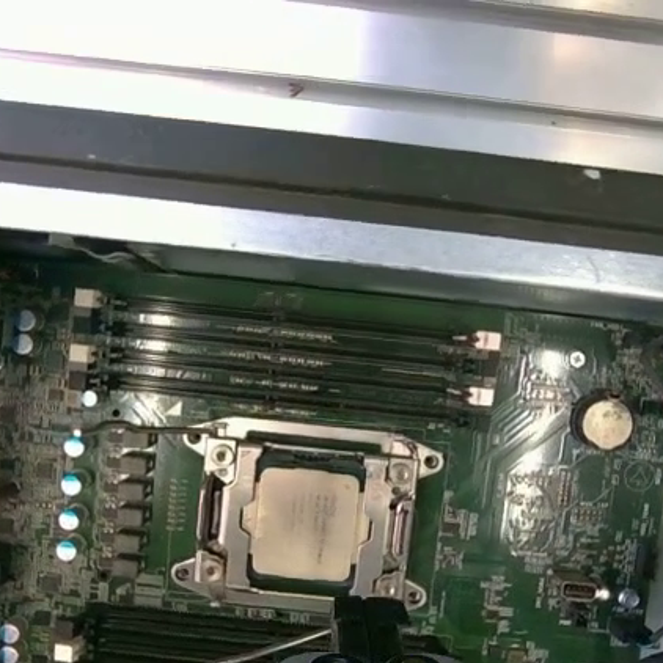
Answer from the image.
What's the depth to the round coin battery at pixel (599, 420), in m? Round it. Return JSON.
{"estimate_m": 0.25}
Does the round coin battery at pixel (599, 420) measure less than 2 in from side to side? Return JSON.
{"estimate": true}
